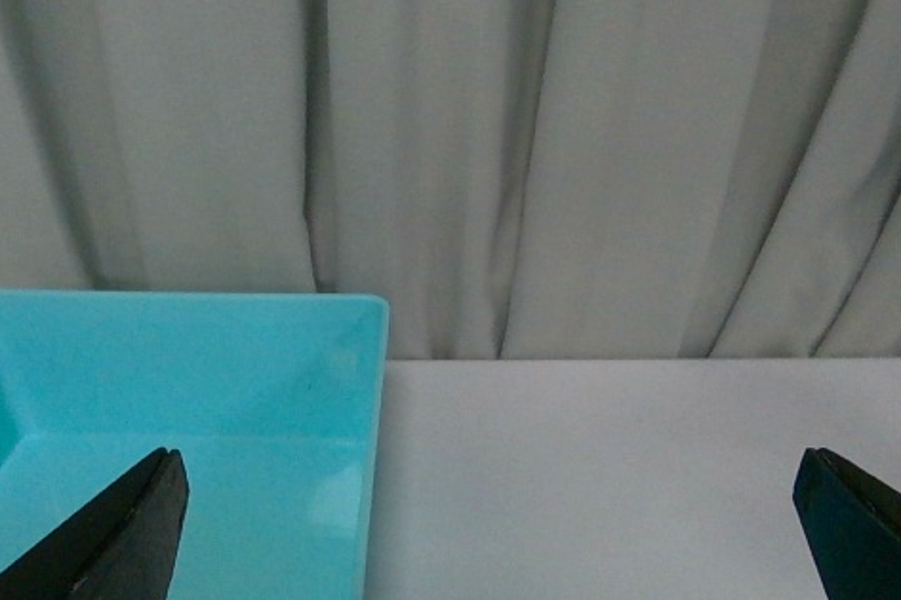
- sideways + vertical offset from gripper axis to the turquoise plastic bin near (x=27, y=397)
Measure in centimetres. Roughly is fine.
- left: 24 centimetres / down: 21 centimetres
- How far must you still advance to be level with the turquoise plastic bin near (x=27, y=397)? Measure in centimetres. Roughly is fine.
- approximately 29 centimetres
